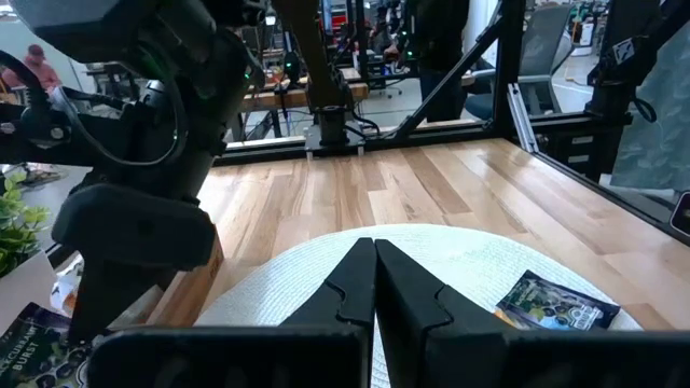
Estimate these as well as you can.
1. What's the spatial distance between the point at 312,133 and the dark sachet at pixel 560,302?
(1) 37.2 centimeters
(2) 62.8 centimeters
2
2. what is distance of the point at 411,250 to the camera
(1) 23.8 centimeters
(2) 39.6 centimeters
2
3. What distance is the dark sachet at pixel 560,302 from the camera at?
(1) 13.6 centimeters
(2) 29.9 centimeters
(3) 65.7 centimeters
2
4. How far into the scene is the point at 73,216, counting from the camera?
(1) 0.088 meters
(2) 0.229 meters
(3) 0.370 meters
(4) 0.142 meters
4
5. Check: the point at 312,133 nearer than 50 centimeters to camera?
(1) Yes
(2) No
2
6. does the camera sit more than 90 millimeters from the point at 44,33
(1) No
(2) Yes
2
